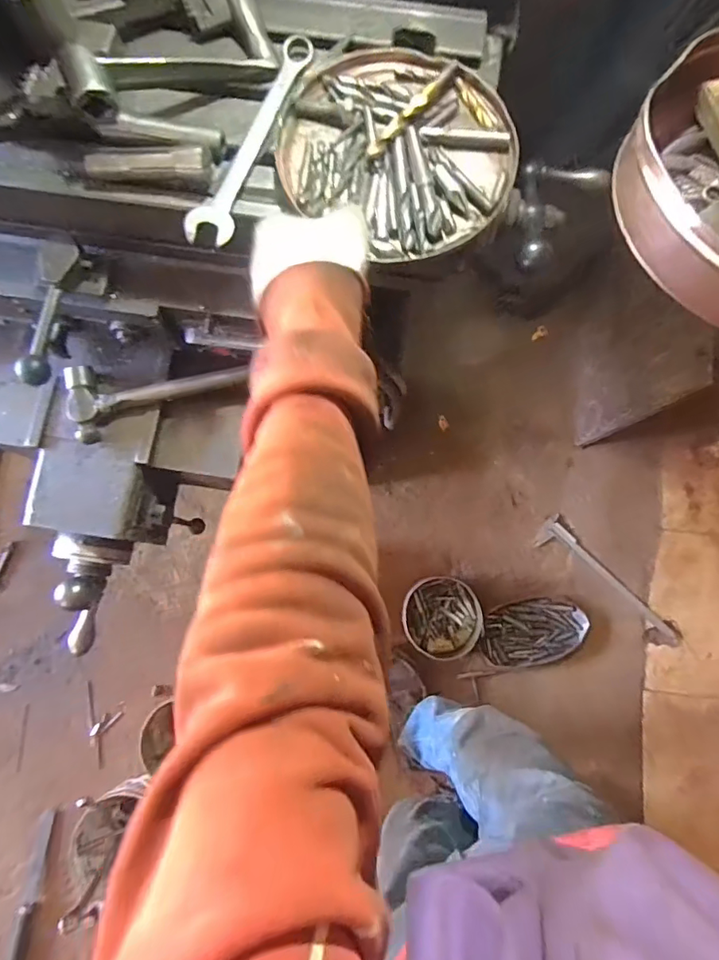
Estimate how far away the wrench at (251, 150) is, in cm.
44.2
